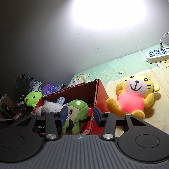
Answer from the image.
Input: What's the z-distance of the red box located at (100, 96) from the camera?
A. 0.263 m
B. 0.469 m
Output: A. 0.263 m
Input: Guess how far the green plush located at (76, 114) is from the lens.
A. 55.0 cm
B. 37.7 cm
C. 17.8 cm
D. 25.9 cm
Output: D. 25.9 cm
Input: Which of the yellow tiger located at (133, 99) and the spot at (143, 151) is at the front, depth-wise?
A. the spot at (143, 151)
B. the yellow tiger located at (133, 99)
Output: A. the spot at (143, 151)
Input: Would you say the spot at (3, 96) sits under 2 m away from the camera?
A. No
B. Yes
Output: B. Yes
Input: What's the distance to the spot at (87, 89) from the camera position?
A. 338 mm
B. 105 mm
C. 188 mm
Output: A. 338 mm
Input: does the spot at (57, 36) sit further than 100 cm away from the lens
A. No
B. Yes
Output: A. No
